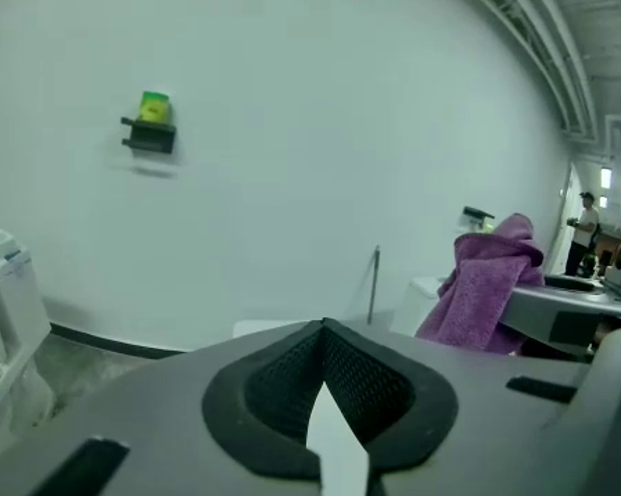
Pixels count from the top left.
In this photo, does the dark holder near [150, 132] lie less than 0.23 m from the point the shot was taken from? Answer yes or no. No.
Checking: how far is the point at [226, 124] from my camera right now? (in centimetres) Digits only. 63.9
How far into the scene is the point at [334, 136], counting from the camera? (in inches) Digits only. 30.1
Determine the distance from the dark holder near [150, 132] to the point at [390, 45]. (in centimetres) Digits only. 104.8
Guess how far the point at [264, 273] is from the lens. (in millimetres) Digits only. 928
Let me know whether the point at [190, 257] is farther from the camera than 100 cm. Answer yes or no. No.
